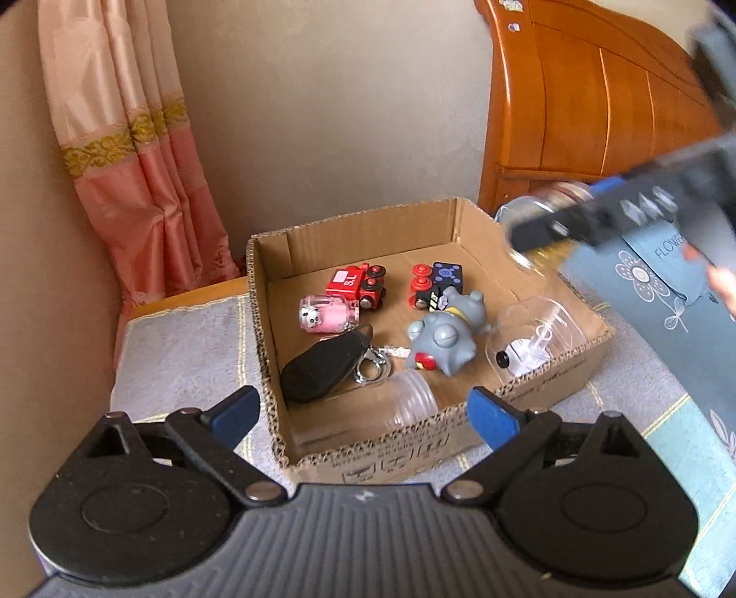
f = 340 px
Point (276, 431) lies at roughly 16.9 centimetres from the camera.
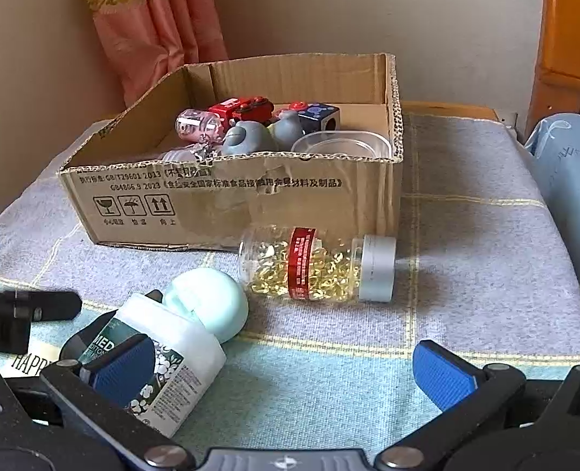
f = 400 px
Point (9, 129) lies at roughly 55.9 centimetres from the camera.
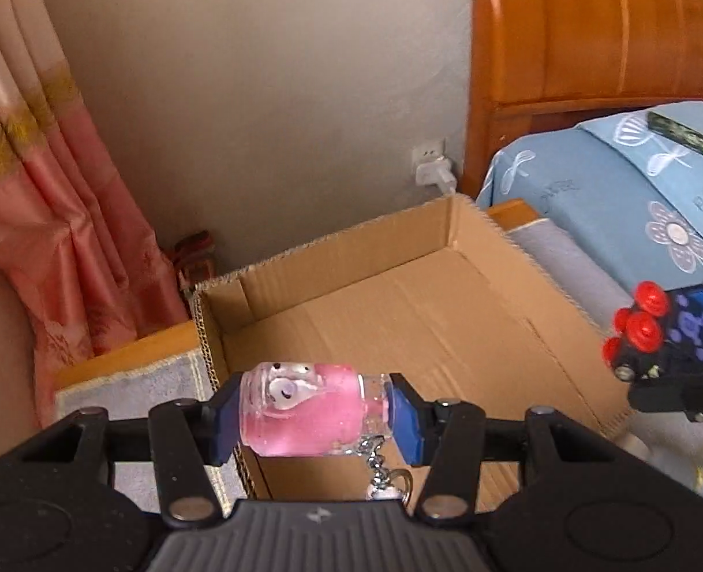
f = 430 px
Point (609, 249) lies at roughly 55.8 centimetres from the camera.
